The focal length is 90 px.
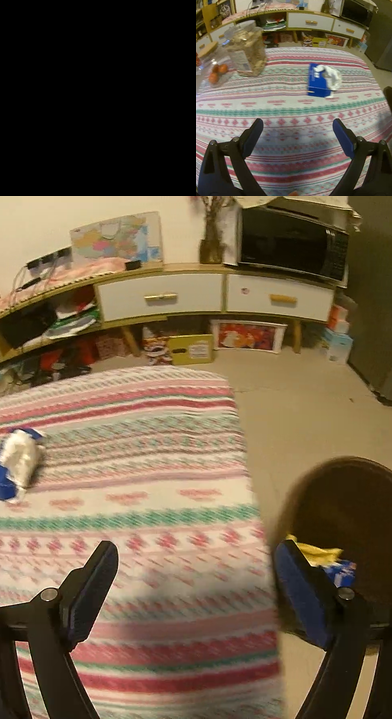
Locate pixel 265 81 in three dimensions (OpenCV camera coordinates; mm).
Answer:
(-77, -42, 235)

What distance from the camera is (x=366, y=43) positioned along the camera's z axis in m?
0.843

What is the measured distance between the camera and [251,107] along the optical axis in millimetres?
200

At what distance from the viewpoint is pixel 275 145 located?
0.532 ft

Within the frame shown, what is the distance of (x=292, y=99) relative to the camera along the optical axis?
8.52 inches

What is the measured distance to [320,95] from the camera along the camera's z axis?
22.0cm

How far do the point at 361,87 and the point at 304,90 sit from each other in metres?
0.195

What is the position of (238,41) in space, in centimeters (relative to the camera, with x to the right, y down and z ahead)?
(-13.0, -12.8, 15.5)

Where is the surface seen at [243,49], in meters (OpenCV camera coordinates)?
(-0.115, -0.107, 0.165)

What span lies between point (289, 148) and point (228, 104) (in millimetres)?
186

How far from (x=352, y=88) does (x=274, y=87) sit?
0.741ft

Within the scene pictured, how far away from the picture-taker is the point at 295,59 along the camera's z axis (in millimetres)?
285

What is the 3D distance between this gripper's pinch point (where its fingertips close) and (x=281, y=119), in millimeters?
68

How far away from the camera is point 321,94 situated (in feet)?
0.719

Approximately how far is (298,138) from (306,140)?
0.017 m

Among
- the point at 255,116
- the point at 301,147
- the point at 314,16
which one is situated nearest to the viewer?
the point at 301,147

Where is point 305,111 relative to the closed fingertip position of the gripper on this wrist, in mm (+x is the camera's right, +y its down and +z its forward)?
(20, -1, 72)

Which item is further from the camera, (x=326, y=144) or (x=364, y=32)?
(x=364, y=32)

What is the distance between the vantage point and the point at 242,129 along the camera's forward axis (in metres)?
0.173

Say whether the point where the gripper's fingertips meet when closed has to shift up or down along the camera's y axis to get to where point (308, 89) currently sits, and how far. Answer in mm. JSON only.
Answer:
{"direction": "up", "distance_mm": 51}

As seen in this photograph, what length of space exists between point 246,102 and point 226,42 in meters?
0.167

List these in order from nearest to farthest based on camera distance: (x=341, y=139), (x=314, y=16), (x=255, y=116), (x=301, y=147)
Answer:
(x=341, y=139)
(x=301, y=147)
(x=255, y=116)
(x=314, y=16)

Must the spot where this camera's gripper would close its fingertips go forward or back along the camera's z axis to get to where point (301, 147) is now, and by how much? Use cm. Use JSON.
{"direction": "forward", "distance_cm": 3.2}

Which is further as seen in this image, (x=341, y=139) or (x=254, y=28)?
(x=254, y=28)

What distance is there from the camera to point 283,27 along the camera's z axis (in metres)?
0.680

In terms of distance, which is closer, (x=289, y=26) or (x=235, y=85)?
(x=235, y=85)
